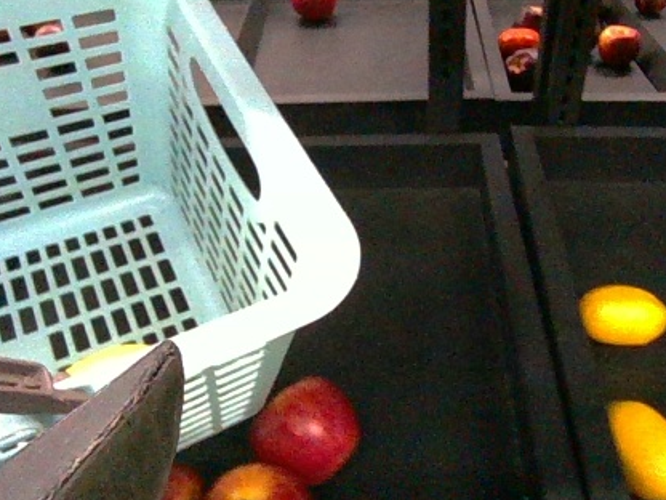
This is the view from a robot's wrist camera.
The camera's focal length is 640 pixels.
Operator: Is the surface at (658, 467) located more distant from the camera compared to the surface at (482, 231)? Yes or no?
Robot: No
Operator: What's the distance to the surface at (487, 159) from the camera position?
Robot: About 76 centimeters
Operator: Find the depth of the surface at (202, 34).
Robot: About 36 centimeters
Operator: Where along the depth axis is the surface at (473, 361), counting from the camera?
Robot: About 60 centimeters
Operator: Camera distance of the surface at (39, 249)?
Robot: About 49 centimeters
Operator: How far are the surface at (202, 34) and the surface at (473, 361) from each other?
Robot: About 39 centimeters
